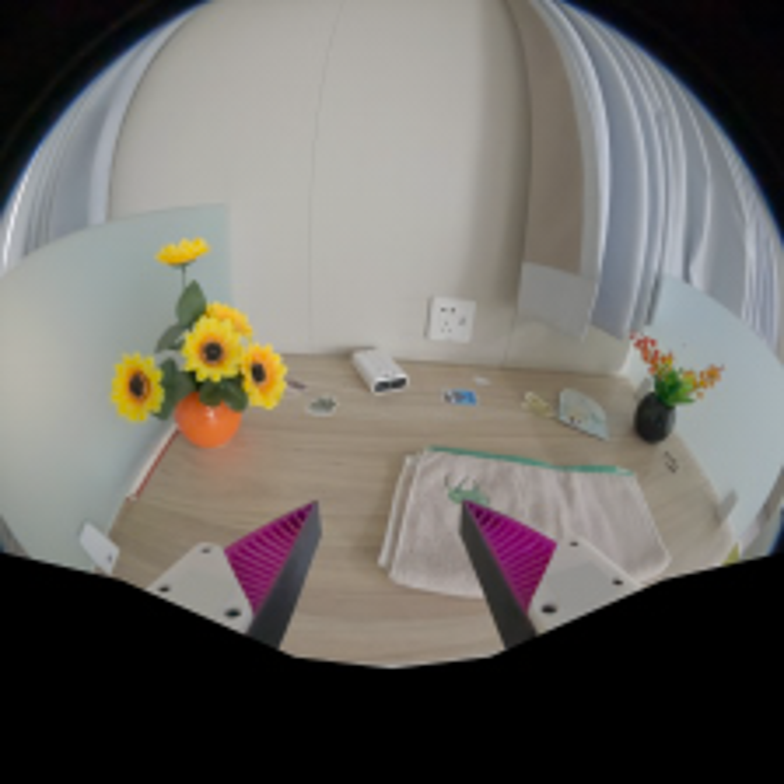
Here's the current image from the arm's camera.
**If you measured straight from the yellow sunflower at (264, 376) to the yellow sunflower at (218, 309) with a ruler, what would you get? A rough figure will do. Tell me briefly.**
approx 11 centimeters

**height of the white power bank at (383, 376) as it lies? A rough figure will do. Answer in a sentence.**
It's 3 centimeters tall.

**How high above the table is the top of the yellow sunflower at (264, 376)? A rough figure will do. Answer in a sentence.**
It reaches 15 centimeters.

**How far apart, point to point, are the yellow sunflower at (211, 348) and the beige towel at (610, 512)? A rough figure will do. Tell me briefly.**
Somewhere around 50 centimeters.

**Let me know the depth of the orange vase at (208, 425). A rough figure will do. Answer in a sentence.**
The camera is 33 centimeters from the orange vase at (208, 425).

